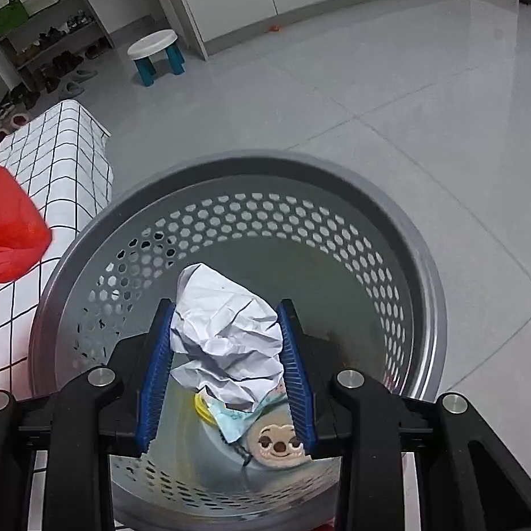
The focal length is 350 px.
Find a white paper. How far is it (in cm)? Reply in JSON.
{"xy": [230, 335], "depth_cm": 11.3}
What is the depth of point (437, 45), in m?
1.13
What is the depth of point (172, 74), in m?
1.62
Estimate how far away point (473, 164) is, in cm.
72.7
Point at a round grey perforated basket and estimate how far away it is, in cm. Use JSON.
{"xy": [294, 226], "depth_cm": 29.4}
